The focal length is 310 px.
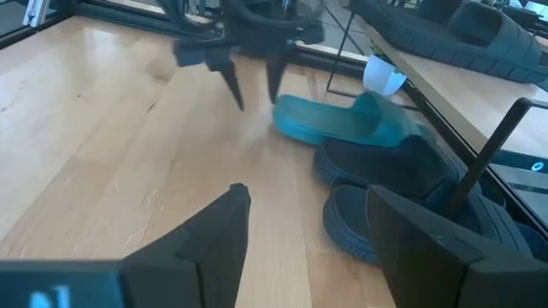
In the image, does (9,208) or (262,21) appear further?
(262,21)

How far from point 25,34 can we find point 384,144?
23.52 inches

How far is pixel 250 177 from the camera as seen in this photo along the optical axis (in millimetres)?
353

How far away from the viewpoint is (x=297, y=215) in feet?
1.05

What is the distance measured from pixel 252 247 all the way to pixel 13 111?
0.32 meters

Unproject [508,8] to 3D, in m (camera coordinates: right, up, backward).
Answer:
(2.469, 1.536, -3.211)

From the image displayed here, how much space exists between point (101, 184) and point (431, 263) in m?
0.31

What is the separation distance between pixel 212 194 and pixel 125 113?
178mm

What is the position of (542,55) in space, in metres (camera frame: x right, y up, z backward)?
(0.330, 0.121, -0.373)

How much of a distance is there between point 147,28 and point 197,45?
38.2 centimetres

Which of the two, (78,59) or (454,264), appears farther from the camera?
(78,59)

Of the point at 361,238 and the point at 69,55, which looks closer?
the point at 361,238

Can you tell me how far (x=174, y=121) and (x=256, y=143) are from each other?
0.11 metres

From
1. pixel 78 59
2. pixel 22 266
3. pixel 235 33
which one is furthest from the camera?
pixel 78 59

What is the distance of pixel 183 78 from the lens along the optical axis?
513 mm

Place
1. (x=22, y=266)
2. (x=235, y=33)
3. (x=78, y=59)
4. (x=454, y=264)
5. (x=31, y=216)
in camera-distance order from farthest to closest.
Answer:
(x=78, y=59) → (x=235, y=33) → (x=31, y=216) → (x=454, y=264) → (x=22, y=266)

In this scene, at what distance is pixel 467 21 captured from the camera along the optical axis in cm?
39.8

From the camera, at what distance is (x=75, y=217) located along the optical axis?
0.26m

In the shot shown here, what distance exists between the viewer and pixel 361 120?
466 mm

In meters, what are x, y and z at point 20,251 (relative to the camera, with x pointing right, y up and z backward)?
(-0.189, -0.073, -0.230)

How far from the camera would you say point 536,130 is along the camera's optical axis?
0.805 feet

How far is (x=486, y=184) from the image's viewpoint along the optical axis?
416 mm

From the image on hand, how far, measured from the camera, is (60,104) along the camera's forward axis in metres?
0.38
